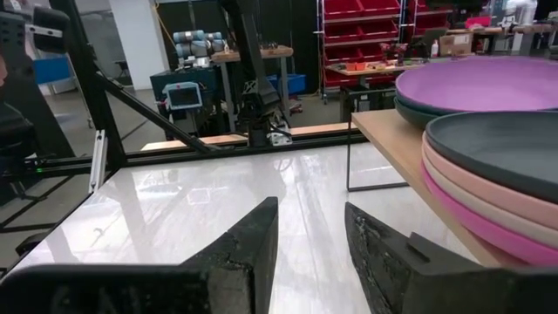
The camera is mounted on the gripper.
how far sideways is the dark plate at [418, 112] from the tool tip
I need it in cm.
right: 14.3

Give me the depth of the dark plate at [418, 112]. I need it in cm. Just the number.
31.2

